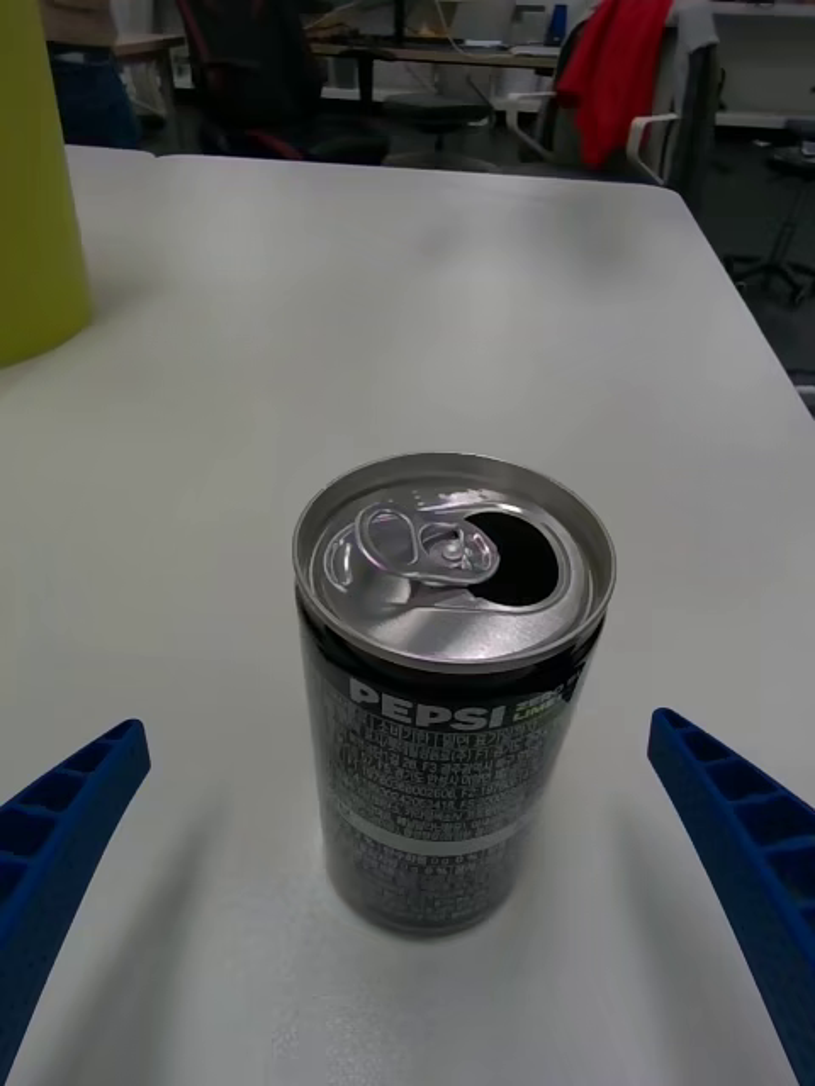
Q: How wide is the can from the gripper's point of view?
A: 1.9 inches
Q: What depth would a depth sensor at the camera report for the can?
A: 3.7 inches
